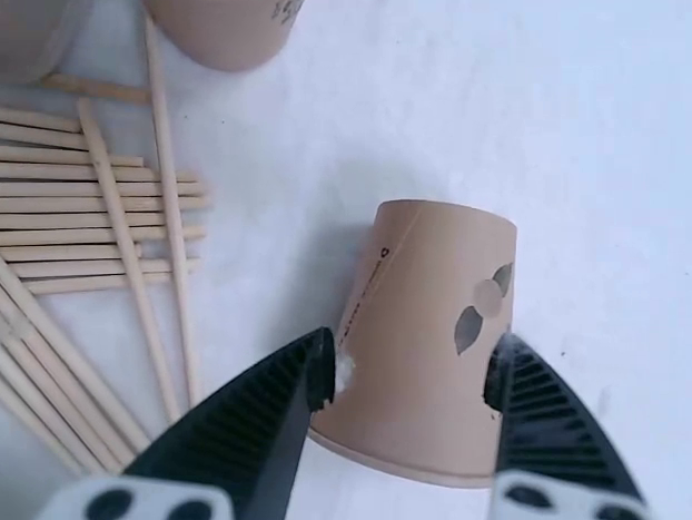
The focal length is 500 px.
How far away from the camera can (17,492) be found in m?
0.20

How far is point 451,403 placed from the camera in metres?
0.14

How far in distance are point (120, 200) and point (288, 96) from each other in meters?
0.08

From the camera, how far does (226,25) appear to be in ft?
0.51

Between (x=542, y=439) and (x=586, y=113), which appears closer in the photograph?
(x=542, y=439)

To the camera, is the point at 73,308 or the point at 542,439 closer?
the point at 542,439

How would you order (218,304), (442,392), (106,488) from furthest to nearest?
(218,304)
(442,392)
(106,488)

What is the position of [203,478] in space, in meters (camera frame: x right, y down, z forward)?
(-0.023, 0.036, 0.083)

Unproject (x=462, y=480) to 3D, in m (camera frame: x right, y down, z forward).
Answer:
(0.033, 0.062, 0.141)

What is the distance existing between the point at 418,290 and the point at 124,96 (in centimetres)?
13.4

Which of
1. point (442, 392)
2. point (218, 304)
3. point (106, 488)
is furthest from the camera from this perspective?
point (218, 304)

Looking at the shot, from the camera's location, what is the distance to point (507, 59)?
22.4 cm

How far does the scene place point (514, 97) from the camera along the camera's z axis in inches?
8.90

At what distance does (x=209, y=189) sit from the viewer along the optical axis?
7.99 inches

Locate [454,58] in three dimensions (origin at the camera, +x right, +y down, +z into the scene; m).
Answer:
(0.047, -0.088, 0.220)

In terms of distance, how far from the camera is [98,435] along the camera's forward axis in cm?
20.1

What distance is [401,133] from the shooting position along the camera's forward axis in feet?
0.71

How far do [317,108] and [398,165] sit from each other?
0.04 m

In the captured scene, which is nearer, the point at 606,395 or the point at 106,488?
the point at 106,488

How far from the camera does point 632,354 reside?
246mm

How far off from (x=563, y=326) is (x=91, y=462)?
0.701 feet

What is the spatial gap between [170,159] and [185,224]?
0.03m

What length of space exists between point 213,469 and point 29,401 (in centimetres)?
14.7
